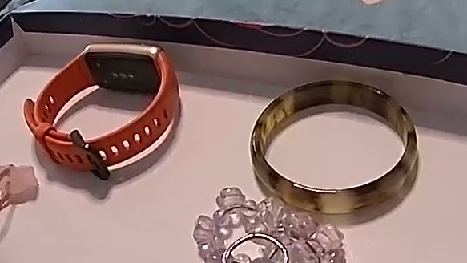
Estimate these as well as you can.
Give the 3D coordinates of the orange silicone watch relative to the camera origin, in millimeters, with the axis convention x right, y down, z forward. (-65, -45, 217)
